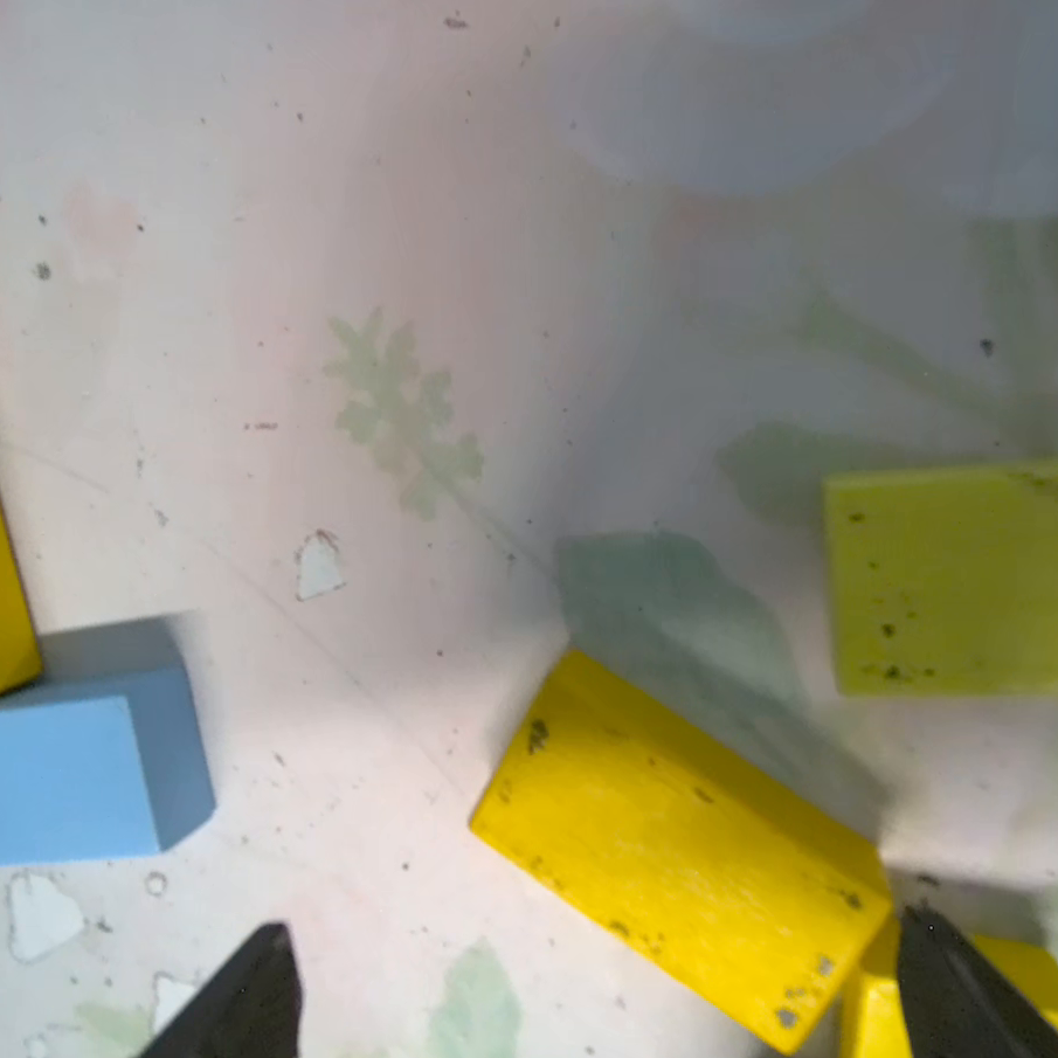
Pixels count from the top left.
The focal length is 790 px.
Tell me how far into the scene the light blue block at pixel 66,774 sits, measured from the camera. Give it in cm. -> I'd say 14.2cm.
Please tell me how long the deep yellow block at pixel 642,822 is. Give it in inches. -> I make the deep yellow block at pixel 642,822 about 2.3in.
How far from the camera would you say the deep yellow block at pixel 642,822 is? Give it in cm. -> Close to 12.0cm.
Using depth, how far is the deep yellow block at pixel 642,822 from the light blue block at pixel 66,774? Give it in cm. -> About 10.4cm apart.
